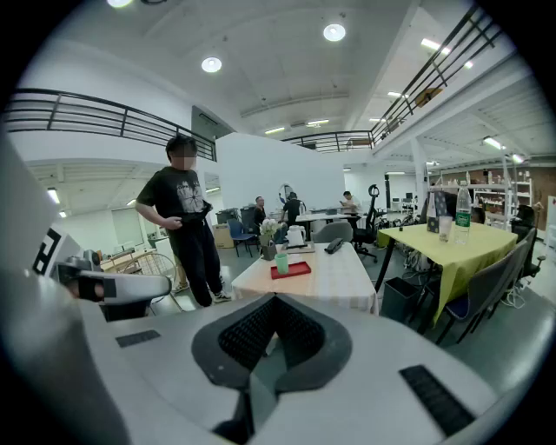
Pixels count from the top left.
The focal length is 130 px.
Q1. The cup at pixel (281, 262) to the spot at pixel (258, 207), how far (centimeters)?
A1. approx. 251.8cm

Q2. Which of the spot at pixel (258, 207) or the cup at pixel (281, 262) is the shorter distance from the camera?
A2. the cup at pixel (281, 262)

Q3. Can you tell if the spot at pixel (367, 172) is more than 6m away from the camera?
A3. no

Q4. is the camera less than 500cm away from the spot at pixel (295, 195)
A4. yes

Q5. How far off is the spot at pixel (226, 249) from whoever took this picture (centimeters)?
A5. approx. 328.4cm

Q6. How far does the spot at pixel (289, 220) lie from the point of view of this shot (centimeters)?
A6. approx. 301.2cm

